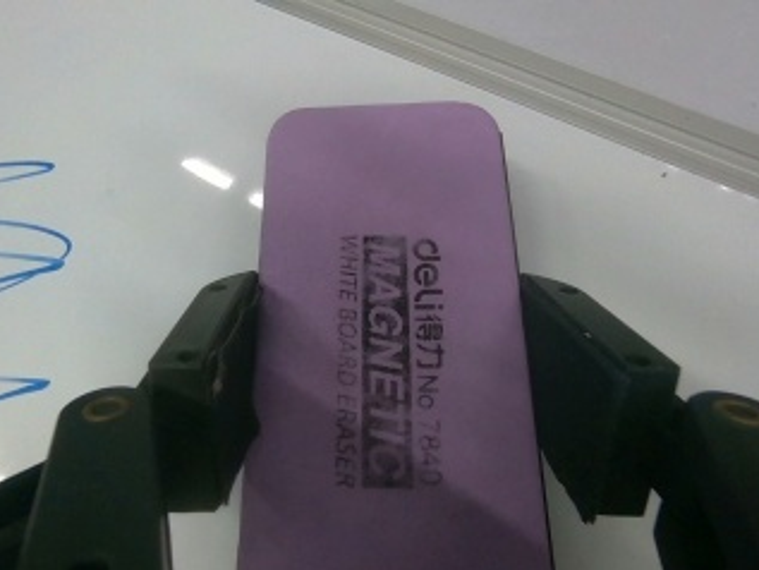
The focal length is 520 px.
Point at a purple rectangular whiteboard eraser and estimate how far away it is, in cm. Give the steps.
Location: (393, 480)
Edges: (259, 338), (523, 338)
Apparent size = 523 − 259 = 264 px
Actual size ≈ 4.4 cm
Distance = focal length × actual size / apparent size = 520 × 4.4 / 264 = 8.7 cm
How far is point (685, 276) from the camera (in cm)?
12.5
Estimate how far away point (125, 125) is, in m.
0.152
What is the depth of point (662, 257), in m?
0.127
